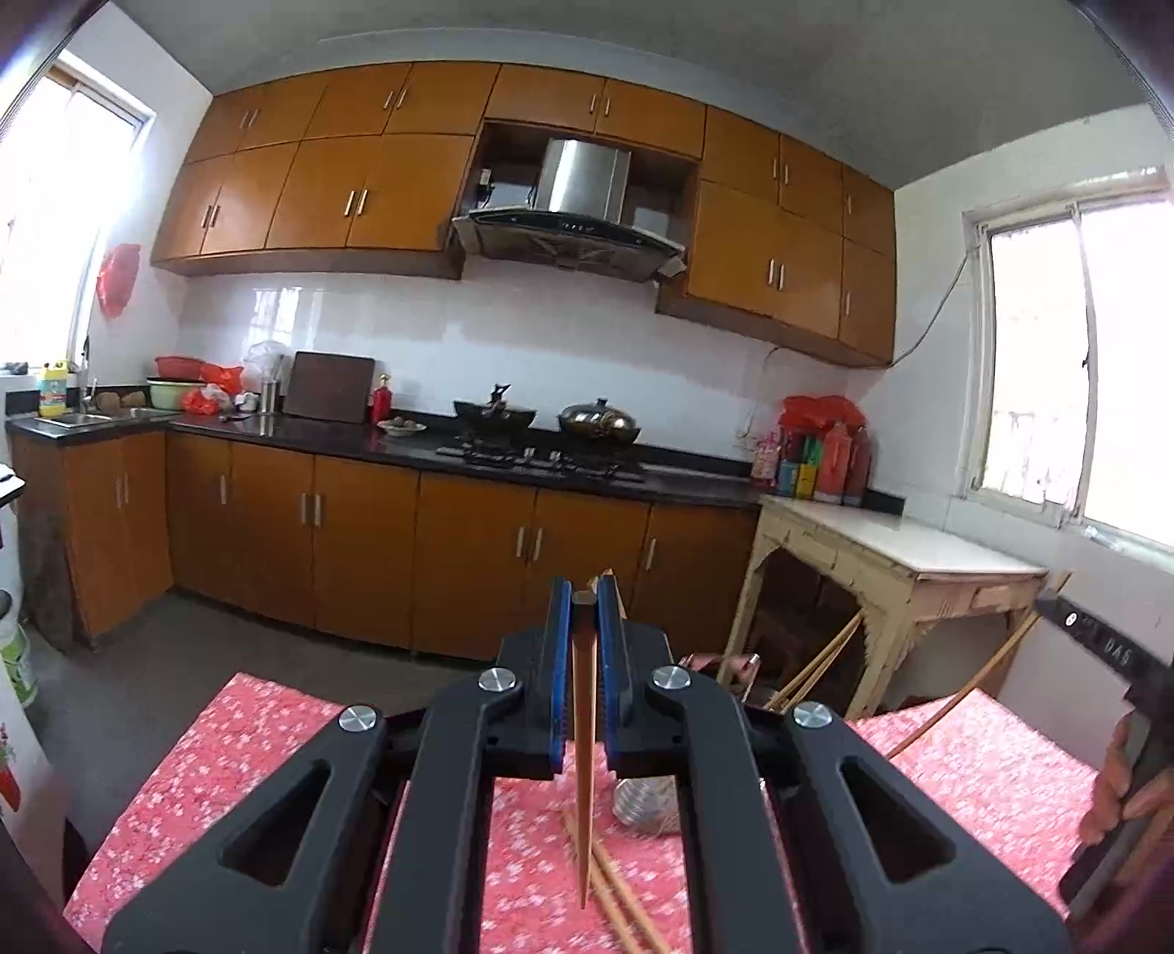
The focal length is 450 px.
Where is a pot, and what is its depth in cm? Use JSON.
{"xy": [596, 422], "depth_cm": 159.6}
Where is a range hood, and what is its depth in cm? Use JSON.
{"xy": [572, 230], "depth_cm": 141.5}
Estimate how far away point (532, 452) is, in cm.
161.3
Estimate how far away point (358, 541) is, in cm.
135.4
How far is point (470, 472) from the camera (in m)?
1.370
